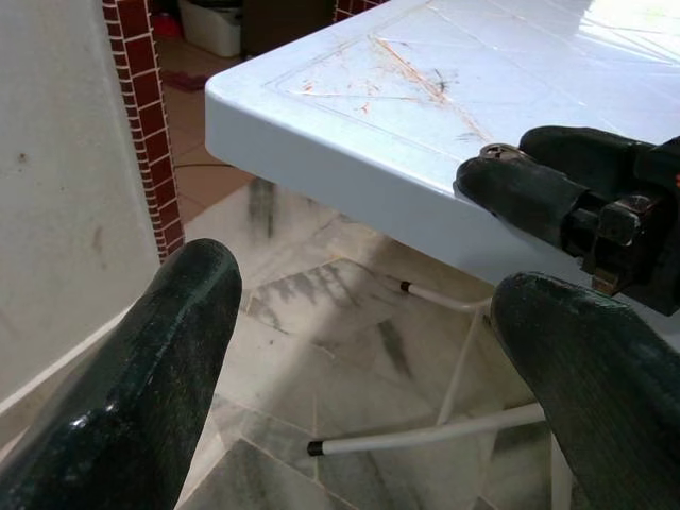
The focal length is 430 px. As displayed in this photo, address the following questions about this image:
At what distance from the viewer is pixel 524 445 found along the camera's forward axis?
88.0 cm

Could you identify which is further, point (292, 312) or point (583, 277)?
point (292, 312)

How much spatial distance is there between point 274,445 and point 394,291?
47.5 cm

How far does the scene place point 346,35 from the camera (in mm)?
358

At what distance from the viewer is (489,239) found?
0.713 feet

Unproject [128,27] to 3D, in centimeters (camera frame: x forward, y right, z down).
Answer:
(59.2, -29.9, -31.3)

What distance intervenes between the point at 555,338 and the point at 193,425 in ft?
0.219

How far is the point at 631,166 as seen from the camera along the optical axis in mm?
170

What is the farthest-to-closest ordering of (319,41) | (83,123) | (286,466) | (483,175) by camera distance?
(286,466)
(83,123)
(319,41)
(483,175)

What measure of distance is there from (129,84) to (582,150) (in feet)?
2.115

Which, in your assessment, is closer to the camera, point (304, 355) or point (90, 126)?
point (90, 126)

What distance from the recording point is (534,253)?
208 mm

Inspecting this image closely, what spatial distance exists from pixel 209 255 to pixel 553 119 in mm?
288

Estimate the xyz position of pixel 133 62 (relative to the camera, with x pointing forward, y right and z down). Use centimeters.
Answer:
(62.2, -30.6, -27.7)

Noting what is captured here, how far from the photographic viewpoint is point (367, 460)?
82.6 cm

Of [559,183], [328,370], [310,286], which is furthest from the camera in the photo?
[310,286]

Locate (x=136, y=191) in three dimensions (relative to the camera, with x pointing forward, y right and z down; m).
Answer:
(0.761, -0.369, -0.110)

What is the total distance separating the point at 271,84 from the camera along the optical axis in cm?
27.3

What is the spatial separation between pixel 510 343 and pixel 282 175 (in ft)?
0.639

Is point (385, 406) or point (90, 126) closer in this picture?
point (90, 126)

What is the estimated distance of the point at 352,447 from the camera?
0.799 m

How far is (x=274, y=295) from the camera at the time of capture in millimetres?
1046

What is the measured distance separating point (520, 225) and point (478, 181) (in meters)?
0.029
